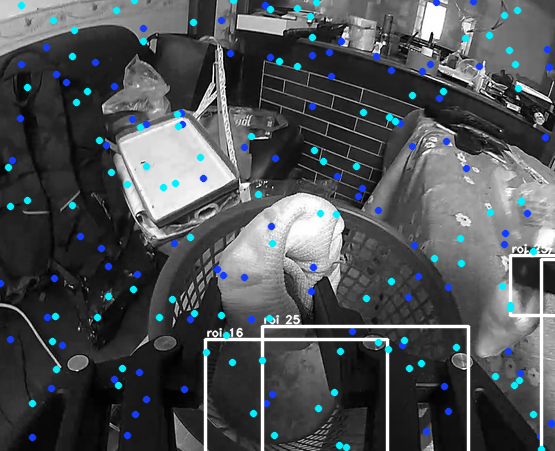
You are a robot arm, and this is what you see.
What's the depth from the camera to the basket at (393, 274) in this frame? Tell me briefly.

About 23.7 cm.

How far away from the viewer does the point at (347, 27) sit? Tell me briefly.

It's about 80.0 cm away.

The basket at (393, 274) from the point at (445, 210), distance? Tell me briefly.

My estimate is 16.0 cm.

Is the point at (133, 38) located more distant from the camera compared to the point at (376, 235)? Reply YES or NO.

YES

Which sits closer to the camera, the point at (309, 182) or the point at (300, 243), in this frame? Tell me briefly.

The point at (300, 243) is in front.

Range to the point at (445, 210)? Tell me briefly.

It's about 33.4 cm away.

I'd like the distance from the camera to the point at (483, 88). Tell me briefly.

Estimated at 73.0 cm.

